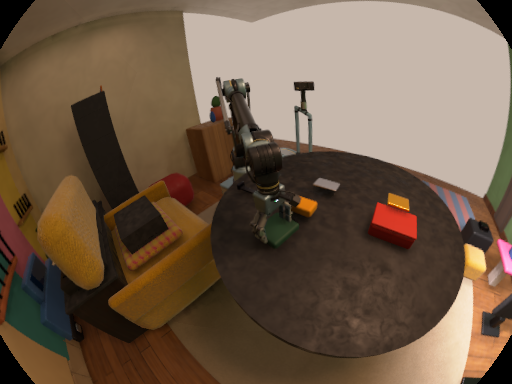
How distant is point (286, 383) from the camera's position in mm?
571

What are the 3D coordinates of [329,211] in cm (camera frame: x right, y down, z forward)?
(29.4, 7.8, 66.2)

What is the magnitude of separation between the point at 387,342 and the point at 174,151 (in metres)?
3.039

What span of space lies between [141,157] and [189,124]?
954 mm

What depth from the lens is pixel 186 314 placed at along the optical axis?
3.335 ft

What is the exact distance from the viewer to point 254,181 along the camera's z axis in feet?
1.543

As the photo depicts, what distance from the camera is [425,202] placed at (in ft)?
1.921

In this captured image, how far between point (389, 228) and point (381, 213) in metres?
0.075

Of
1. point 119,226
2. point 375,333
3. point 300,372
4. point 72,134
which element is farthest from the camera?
point 72,134

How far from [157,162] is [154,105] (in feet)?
2.883

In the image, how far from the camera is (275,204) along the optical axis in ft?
1.638

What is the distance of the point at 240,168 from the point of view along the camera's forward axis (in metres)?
1.159

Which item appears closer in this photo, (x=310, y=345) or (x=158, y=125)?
(x=310, y=345)

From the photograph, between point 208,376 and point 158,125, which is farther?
point 158,125

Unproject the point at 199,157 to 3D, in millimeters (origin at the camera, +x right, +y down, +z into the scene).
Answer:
(-859, -524, 2555)

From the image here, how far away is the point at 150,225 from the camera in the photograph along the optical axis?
3.169 ft

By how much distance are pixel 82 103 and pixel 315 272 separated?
202.0cm

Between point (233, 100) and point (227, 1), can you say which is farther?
point (227, 1)

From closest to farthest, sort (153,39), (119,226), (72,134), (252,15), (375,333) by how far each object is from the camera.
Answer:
(375,333)
(119,226)
(72,134)
(153,39)
(252,15)

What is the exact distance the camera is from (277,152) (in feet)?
1.340

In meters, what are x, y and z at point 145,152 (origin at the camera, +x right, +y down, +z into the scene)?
(-1.631, -0.583, 2.210)

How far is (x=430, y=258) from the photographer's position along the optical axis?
36.5 cm

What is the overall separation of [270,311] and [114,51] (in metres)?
3.041
